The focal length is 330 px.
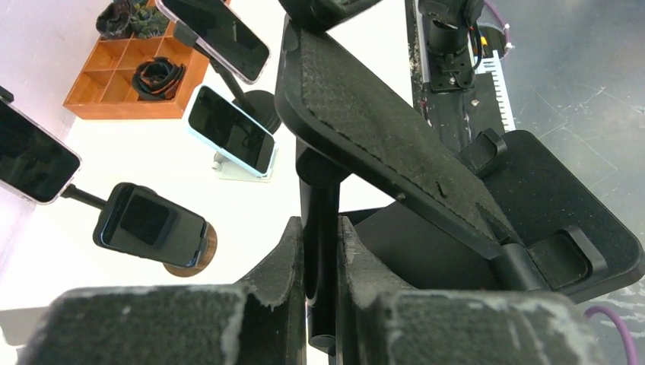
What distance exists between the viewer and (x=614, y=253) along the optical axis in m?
0.093

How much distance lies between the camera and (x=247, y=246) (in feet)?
1.641

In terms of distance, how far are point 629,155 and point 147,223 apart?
637 millimetres

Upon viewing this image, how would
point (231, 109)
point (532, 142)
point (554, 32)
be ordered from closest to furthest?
point (532, 142), point (231, 109), point (554, 32)

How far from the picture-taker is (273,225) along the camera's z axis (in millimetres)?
507

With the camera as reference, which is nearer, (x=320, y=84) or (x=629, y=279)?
(x=320, y=84)

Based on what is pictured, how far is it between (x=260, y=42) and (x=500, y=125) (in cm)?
38.0

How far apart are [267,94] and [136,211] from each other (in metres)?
0.320

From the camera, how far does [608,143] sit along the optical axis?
46.0cm

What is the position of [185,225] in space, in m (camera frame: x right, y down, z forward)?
(-0.194, 0.057, 0.448)

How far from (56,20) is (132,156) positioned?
0.344m

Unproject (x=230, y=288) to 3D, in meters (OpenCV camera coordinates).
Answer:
(-0.010, 0.011, 0.035)

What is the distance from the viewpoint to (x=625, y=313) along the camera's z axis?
375 millimetres

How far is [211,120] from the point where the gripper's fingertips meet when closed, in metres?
0.345

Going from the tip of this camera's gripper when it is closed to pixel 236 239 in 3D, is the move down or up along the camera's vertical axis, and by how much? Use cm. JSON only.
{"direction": "down", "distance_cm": 6.8}

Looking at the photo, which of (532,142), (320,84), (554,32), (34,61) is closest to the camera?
(320,84)

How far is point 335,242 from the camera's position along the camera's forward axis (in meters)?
0.106

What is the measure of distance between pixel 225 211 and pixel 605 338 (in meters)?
0.524

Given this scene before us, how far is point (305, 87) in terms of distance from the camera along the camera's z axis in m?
0.063

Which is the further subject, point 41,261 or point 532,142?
point 41,261

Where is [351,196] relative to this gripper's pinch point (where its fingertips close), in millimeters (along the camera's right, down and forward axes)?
(38, 1, 352)

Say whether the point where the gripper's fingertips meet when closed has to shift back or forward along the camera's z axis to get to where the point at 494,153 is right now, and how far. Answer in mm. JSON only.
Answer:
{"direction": "back", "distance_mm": 20}

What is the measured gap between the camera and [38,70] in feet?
2.079

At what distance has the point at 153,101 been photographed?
1.981ft

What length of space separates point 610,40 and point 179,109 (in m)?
0.748

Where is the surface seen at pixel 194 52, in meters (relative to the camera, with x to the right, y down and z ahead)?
(-0.263, -0.258, 0.644)

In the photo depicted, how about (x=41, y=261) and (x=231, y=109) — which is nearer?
(x=231, y=109)
